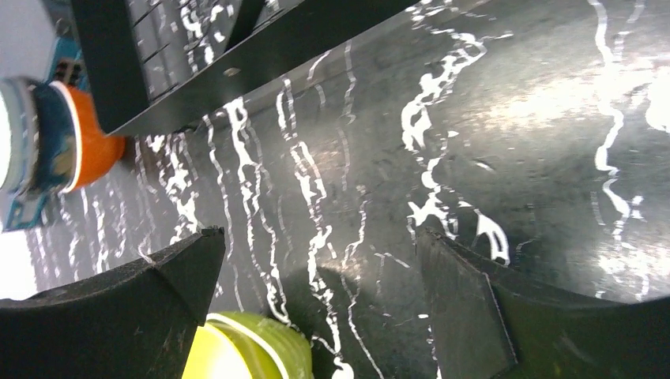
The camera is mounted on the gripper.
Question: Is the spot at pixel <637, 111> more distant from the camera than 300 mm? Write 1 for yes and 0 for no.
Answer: 0

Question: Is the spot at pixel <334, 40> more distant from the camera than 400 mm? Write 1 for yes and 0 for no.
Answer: 0

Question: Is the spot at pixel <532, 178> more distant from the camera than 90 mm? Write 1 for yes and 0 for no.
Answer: 1

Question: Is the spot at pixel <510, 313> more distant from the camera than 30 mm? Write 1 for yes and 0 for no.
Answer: 1

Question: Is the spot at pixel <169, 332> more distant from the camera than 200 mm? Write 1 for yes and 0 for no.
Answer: 0

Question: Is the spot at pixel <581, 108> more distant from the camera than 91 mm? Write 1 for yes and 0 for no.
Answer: 1

